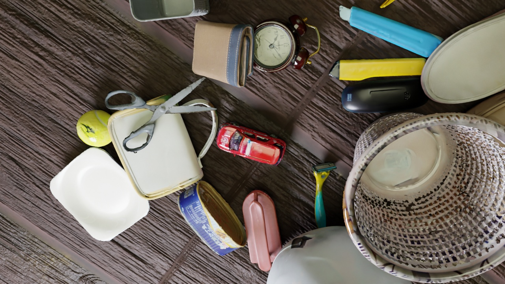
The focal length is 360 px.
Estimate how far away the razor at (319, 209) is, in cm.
64.2
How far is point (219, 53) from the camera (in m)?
0.541
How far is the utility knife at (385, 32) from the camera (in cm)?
54.8
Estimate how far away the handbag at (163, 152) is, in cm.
63.6
